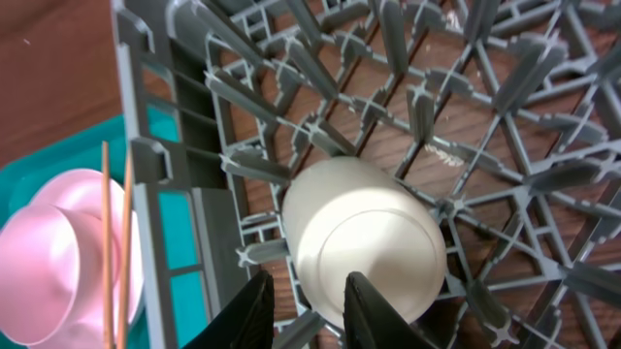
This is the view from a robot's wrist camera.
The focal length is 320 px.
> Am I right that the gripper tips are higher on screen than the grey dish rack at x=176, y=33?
No.
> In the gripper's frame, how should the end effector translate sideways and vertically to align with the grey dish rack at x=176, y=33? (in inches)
Left by 4.2 inches and up by 2.7 inches.
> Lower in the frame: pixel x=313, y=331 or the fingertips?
Pixel x=313, y=331.
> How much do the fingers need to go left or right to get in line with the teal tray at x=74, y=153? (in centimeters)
Left by 26.2 centimeters.
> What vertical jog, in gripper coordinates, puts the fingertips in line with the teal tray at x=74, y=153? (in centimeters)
Down by 5.3 centimeters.
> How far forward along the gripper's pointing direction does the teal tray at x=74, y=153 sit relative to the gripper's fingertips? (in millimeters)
252 millimeters.
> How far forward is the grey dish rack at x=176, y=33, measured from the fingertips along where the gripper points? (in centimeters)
20.2 centimeters.
